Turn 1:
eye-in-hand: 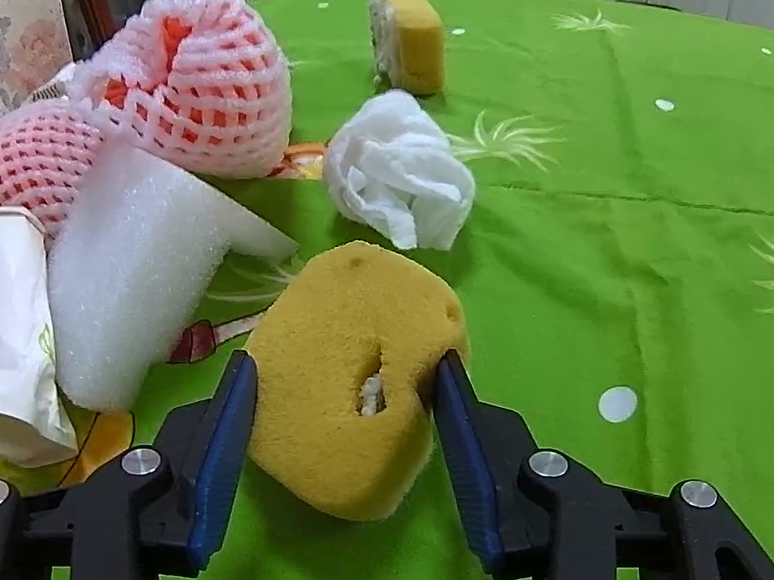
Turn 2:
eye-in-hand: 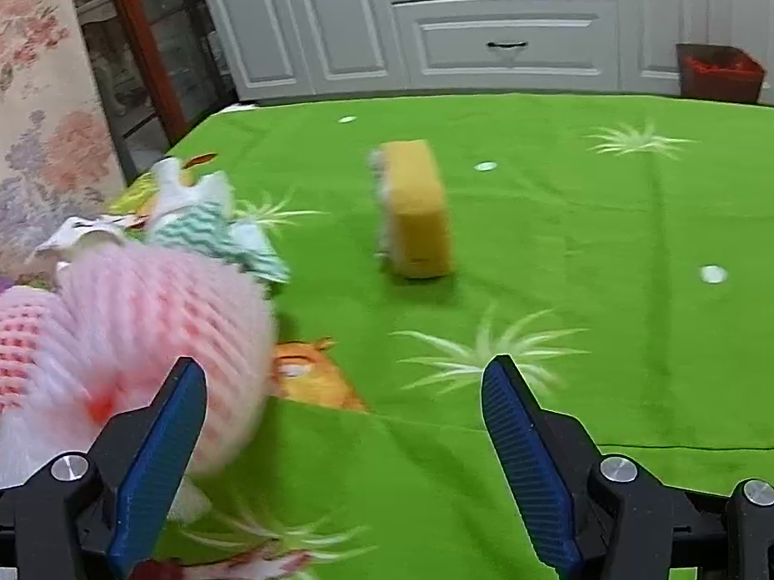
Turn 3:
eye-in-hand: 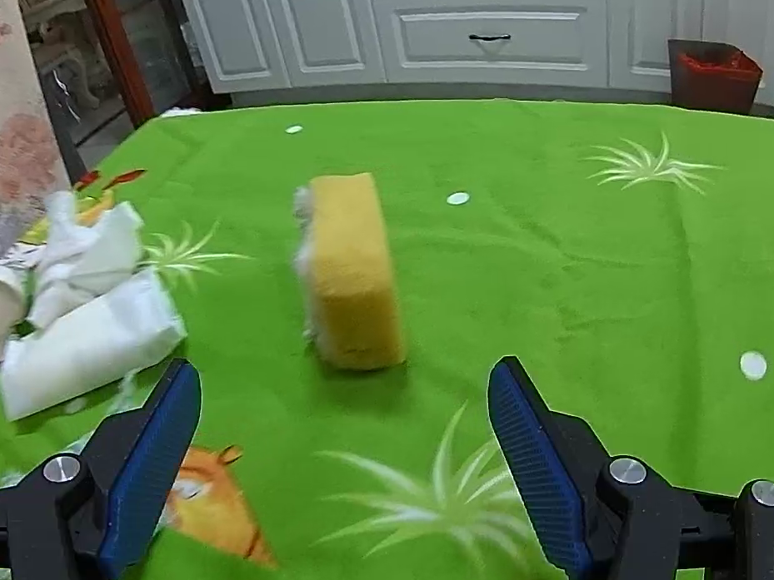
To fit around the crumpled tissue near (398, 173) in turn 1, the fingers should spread 58 millimeters.
